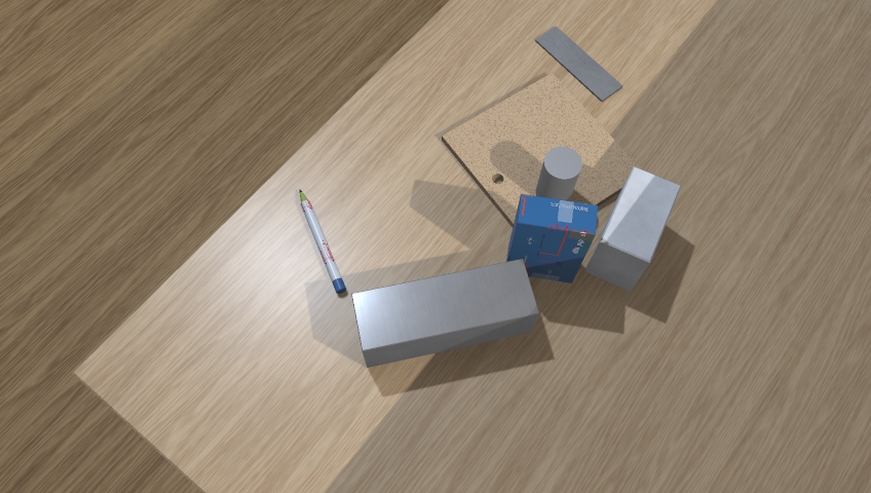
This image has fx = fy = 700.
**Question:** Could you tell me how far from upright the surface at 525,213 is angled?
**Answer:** approximately 90°

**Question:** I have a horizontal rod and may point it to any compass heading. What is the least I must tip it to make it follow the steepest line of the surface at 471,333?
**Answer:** approximately 90°

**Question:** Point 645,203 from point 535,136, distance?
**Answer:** approximately 16.4 centimeters

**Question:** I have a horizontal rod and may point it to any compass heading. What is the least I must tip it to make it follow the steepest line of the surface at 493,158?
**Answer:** approximately 0°

